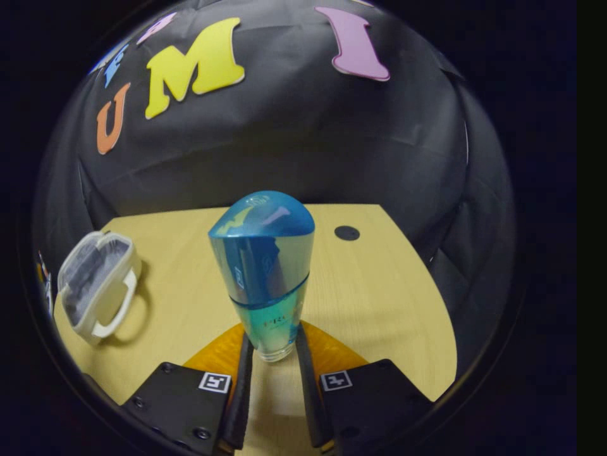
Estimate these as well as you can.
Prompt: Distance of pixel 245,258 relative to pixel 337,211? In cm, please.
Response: 47.6

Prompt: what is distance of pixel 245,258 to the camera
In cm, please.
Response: 6.2

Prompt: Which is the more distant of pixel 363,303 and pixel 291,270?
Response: pixel 363,303

